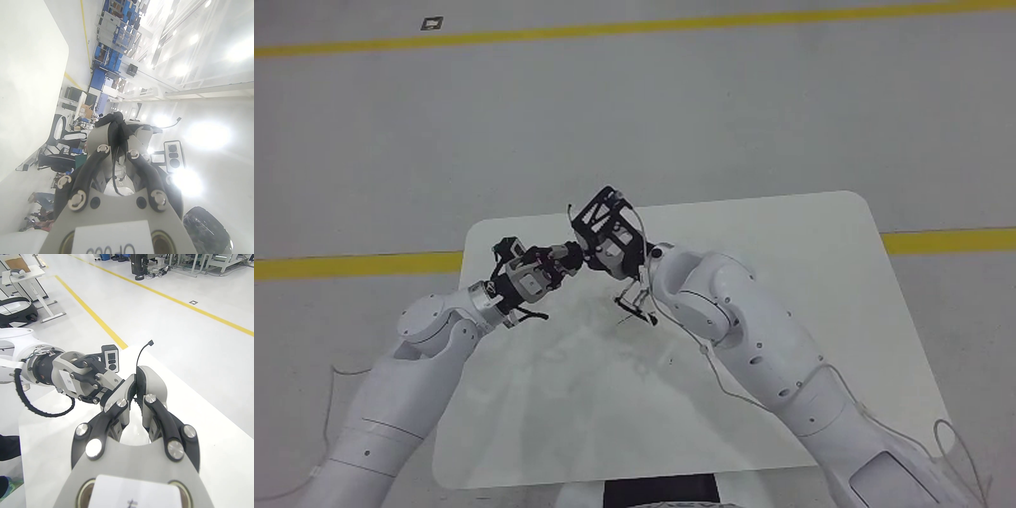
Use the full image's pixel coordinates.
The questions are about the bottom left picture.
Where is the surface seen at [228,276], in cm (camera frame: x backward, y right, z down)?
(-210.8, 235.6, -243.4)

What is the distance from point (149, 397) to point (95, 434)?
0.046 meters

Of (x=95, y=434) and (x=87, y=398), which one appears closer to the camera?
(x=95, y=434)

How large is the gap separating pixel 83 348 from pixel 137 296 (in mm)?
1774

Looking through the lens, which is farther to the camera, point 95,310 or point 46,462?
point 95,310

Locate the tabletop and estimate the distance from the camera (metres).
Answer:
(189, 410), 0.380 metres

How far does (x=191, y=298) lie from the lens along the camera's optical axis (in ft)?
6.223

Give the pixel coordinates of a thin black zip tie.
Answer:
(151,343)

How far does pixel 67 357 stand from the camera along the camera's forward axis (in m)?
0.165

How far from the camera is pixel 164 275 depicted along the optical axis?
259.9cm

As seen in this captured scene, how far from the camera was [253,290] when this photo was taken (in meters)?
1.734

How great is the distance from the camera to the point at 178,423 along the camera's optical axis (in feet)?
0.238

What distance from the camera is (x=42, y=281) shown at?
3459mm

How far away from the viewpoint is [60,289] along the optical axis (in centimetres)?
299.1

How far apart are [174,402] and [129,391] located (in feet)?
1.173

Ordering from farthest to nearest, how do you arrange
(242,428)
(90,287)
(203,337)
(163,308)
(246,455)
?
(90,287), (163,308), (203,337), (242,428), (246,455)

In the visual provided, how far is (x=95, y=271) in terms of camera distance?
342.1 centimetres

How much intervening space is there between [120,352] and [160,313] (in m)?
1.795

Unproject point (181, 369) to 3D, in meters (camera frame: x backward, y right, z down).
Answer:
(-1.232, 0.668, -0.138)
